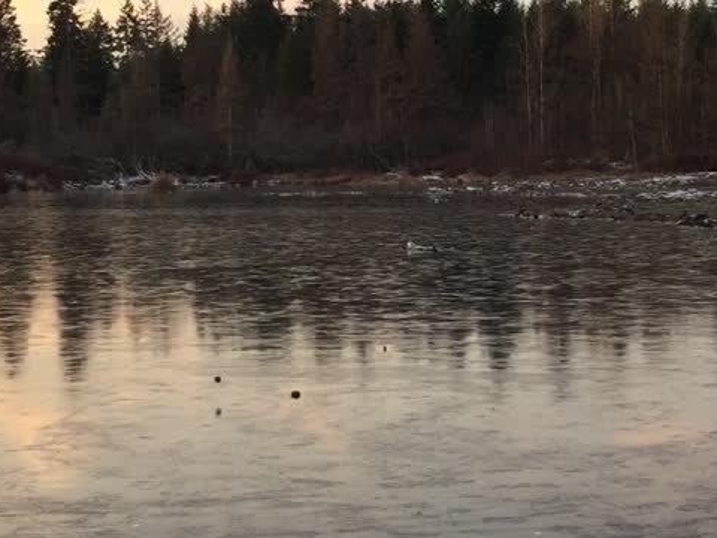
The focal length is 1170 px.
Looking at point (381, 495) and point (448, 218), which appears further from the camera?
point (448, 218)

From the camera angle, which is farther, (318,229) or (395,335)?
(318,229)

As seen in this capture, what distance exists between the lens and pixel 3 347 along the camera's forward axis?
13.2m

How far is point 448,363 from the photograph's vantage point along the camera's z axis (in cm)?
1172

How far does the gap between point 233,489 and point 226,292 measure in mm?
11515

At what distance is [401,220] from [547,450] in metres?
31.2

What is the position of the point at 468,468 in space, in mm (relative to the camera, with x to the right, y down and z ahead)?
(716, 1301, 7661)

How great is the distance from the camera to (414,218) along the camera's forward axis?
39.9m

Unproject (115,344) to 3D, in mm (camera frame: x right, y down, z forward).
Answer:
(-2765, 859, 13350)

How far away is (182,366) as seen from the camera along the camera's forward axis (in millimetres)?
11817

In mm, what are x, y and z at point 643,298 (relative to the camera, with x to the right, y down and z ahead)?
(4092, 419, 16901)

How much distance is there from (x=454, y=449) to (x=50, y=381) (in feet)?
14.9

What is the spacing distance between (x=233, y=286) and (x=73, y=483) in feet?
40.0

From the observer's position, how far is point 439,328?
14.3 meters

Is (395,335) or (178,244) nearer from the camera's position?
(395,335)

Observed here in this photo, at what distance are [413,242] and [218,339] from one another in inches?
596

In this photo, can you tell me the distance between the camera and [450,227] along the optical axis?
34.5 m

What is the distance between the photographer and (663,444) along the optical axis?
8287mm

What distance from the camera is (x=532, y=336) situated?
1343 centimetres

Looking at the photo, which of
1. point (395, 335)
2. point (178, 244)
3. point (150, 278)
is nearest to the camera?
point (395, 335)

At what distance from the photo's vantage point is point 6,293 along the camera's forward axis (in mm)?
18855

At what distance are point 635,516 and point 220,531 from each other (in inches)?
91.2

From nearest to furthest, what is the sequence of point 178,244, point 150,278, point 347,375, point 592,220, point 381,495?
point 381,495
point 347,375
point 150,278
point 178,244
point 592,220
